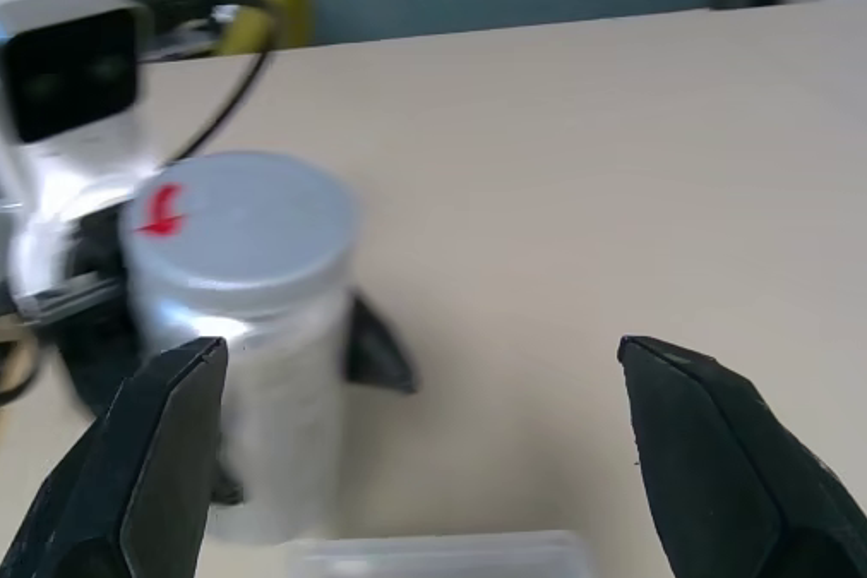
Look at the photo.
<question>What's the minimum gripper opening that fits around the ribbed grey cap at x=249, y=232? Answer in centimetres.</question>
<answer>I'd estimate 5.1 cm.</answer>
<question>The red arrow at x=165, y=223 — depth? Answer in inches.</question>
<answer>That's 5.8 in.</answer>
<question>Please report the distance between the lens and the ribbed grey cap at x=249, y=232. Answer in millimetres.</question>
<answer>Somewhere near 147 mm.</answer>
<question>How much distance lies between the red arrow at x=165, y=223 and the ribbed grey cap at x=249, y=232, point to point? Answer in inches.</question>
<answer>Just about 0.7 in.</answer>
